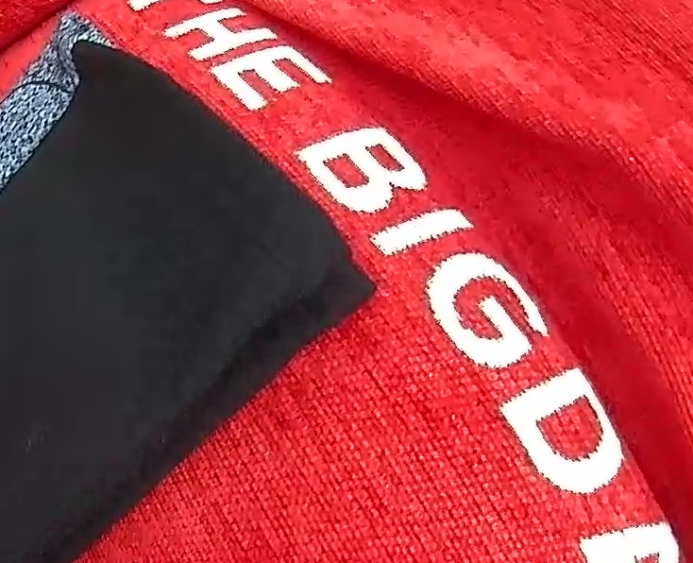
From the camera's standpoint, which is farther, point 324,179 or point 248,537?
point 324,179

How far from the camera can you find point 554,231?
164mm

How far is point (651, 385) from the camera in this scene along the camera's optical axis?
0.144 meters

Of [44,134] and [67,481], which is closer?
[67,481]

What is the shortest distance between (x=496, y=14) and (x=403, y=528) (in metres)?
0.164

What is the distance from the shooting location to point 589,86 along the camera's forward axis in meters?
0.164

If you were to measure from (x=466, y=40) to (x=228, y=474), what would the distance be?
0.156 metres

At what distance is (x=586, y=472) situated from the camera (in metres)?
0.141

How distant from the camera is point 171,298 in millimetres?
146

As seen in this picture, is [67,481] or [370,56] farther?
[370,56]

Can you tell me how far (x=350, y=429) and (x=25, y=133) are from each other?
0.483ft

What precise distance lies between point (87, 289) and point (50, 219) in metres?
0.031

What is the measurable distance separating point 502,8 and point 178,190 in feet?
0.418

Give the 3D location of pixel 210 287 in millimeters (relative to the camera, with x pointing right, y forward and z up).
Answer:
(-33, 141, -1)

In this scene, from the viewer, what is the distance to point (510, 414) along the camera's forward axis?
14.6 centimetres

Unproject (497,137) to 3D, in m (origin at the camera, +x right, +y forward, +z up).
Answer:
(0.048, 0.174, 0.046)

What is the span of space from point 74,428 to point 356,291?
88mm

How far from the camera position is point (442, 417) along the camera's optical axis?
14.7 centimetres

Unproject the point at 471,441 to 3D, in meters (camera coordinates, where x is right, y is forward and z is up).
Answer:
(0.033, 0.144, -0.039)

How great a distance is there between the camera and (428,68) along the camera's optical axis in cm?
18.3

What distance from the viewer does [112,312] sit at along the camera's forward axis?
152 mm
